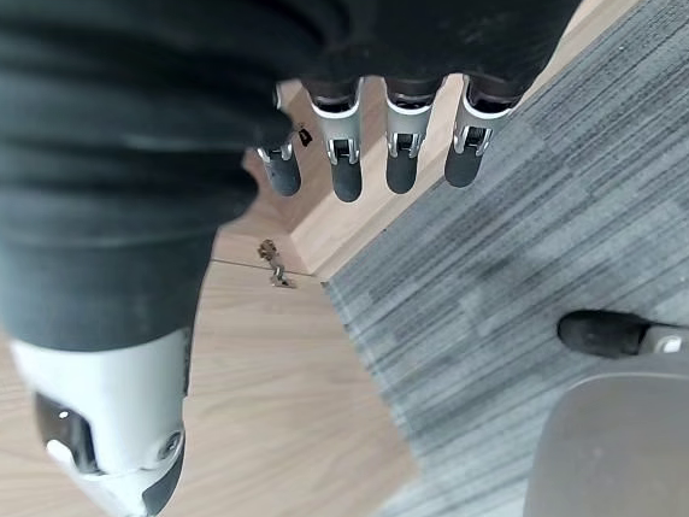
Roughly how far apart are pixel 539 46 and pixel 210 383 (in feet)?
1.663

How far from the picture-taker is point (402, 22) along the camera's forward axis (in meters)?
0.061

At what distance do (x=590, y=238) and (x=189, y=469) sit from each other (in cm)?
61.6

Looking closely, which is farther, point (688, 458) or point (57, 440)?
point (688, 458)

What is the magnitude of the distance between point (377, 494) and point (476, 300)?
0.403 metres

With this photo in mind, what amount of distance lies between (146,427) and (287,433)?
1.819ft

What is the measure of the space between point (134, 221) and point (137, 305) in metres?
0.013

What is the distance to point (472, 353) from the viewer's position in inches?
24.61

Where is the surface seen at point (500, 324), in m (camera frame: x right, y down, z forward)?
(0.247, 0.106, 0.609)

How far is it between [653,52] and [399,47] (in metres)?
0.690

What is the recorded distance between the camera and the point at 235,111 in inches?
1.95

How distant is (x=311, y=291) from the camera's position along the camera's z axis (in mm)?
755

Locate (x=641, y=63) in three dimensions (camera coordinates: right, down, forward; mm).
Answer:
(419, -275, 559)

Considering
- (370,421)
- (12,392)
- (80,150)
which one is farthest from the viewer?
(370,421)

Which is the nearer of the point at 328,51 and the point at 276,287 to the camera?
the point at 328,51

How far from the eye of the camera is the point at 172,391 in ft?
0.212

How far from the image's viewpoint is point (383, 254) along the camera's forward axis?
730 mm

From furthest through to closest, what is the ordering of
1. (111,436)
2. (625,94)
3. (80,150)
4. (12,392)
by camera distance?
(625,94)
(12,392)
(111,436)
(80,150)

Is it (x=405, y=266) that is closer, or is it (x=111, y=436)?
(x=111, y=436)

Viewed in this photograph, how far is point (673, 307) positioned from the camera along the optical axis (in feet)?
1.668

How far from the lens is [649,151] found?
542 millimetres

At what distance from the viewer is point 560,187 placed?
59.1 cm

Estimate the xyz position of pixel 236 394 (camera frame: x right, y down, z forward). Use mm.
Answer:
(-150, 189, 513)
